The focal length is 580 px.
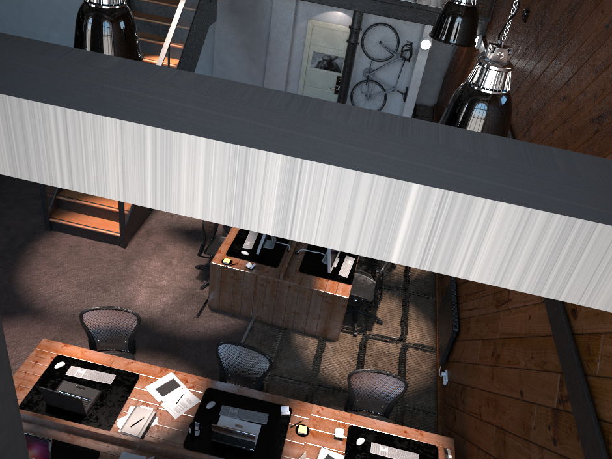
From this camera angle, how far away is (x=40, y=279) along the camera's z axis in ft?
24.5

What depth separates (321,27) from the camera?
11.4m

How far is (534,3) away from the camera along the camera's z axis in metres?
6.61

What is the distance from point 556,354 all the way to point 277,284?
3.82 metres

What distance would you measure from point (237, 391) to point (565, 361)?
3.10m

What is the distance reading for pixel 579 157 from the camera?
410 mm

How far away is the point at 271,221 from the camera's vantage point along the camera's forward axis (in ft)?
1.23

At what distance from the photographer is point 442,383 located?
689cm

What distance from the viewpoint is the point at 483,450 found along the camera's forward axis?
16.0ft

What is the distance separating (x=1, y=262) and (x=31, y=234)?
2.26ft

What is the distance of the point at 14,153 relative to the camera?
0.38 meters

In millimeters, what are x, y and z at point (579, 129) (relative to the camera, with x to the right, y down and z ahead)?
(2040, -747, 4298)

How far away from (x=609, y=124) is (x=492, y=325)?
7.47 ft

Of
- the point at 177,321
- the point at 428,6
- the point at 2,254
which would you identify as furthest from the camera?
the point at 428,6

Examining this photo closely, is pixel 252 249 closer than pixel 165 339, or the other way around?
pixel 165 339

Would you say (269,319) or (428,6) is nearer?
(269,319)

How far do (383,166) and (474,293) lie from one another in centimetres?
630

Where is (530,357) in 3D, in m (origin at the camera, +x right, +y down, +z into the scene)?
(1.66, 0.94, 4.27)

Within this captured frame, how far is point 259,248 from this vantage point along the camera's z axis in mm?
7161

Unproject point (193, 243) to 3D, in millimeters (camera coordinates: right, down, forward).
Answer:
(-1673, 212, 8554)

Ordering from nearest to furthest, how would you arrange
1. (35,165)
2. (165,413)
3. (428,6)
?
(35,165), (165,413), (428,6)

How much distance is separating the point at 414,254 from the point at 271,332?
7.07 meters
